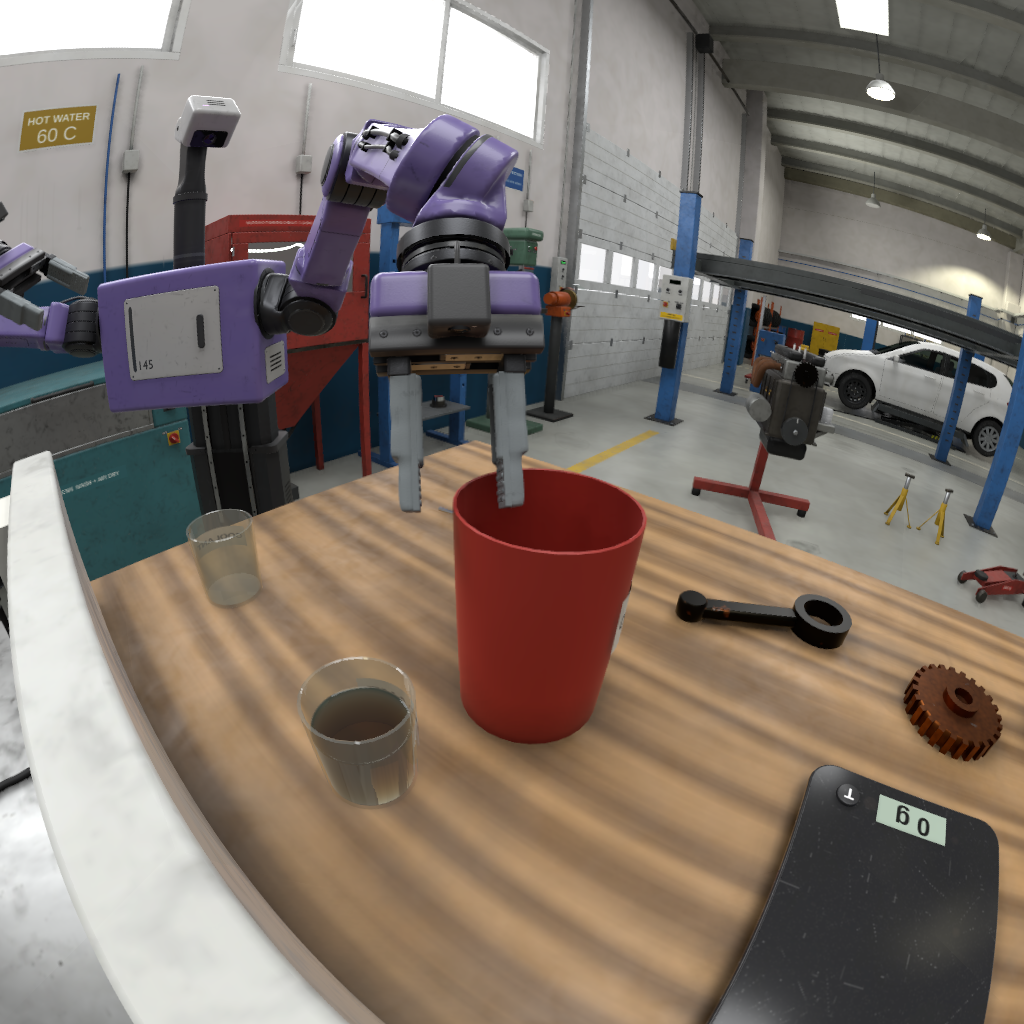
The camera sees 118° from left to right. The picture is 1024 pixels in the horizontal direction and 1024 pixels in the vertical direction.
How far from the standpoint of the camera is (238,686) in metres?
0.316

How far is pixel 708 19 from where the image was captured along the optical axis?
201.15 inches

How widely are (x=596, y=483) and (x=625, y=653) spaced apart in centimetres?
15.5

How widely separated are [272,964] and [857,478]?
4.853 meters

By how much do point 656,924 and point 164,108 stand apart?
10.183 feet

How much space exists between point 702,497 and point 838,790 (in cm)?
298.4

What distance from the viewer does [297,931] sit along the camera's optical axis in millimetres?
169

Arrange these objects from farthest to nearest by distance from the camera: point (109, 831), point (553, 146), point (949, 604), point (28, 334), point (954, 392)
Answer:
point (954, 392) > point (553, 146) > point (949, 604) > point (28, 334) > point (109, 831)

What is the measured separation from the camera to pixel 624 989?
15.5cm

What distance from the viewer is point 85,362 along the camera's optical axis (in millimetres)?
1702

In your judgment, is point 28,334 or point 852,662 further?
point 28,334

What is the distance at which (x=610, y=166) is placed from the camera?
14.573ft

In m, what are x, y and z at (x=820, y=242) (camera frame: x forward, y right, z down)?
(12.385, 10.024, -8.756)

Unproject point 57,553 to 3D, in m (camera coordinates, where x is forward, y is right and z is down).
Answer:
(0.171, -0.222, 0.020)

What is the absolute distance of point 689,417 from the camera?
497.0cm

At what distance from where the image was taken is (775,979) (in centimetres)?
13.7

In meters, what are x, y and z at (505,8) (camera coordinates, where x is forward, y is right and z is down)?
(2.629, -0.054, -4.182)

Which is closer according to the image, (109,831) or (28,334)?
(109,831)

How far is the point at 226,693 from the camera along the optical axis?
308mm

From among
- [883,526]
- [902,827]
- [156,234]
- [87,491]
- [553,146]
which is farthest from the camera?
[553,146]

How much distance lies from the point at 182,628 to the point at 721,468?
3.753 meters

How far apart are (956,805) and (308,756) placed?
465mm

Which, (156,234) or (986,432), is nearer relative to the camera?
(156,234)
